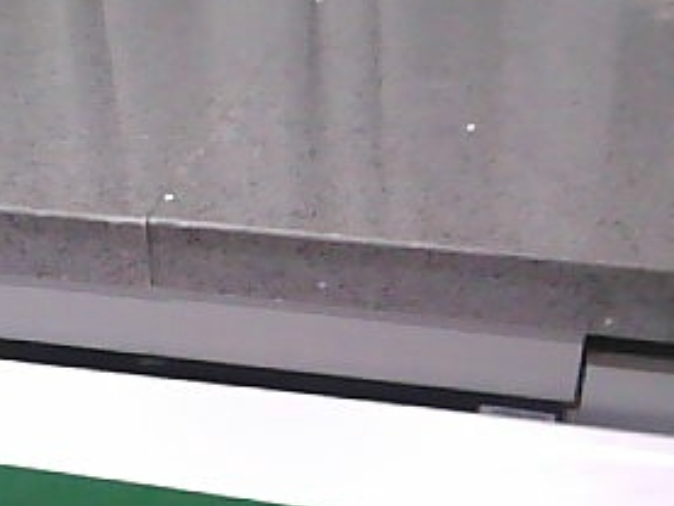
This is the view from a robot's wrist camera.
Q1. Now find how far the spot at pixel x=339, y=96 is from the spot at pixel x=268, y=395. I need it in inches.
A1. 9.0 inches

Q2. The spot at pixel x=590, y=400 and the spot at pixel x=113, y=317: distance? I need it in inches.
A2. 10.0 inches or so.

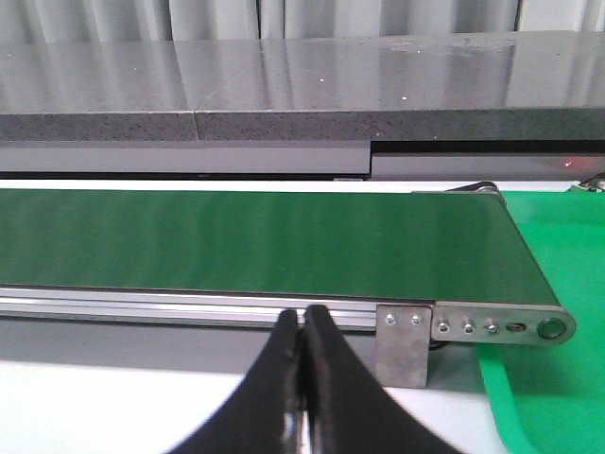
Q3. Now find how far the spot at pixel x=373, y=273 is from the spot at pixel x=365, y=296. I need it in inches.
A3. 1.0 inches

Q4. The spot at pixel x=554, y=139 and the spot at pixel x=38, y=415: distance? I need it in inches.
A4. 22.7 inches or so.

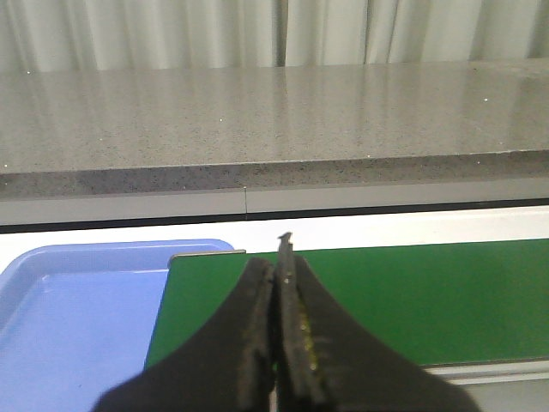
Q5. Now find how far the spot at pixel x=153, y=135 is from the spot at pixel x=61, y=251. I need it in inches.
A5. 9.6 inches

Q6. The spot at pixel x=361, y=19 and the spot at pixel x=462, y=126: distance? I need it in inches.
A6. 20.8 inches or so.

